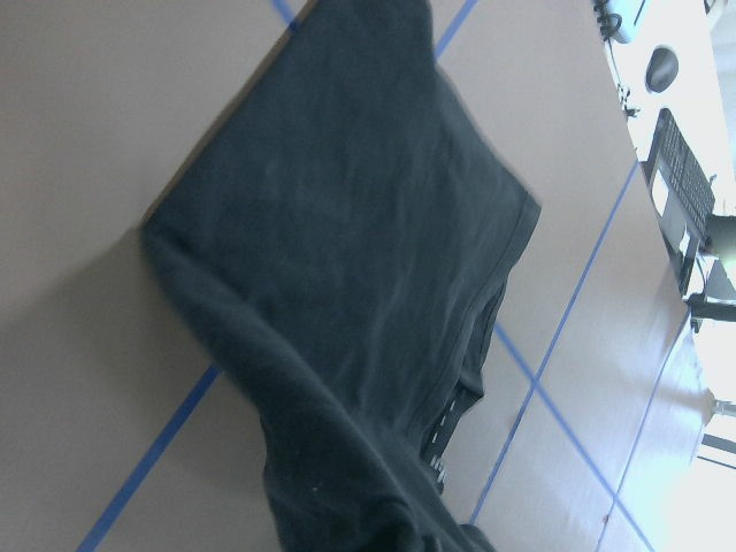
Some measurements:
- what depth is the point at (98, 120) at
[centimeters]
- approximately 29.7 cm
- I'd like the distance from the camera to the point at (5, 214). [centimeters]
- approximately 27.2 cm
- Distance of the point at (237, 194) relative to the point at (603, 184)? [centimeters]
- approximately 55.7 cm
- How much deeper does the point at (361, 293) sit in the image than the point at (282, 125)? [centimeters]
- approximately 6.4 cm
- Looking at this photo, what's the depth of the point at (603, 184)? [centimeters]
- approximately 72.6 cm
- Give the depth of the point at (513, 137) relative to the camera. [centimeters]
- approximately 56.4 cm
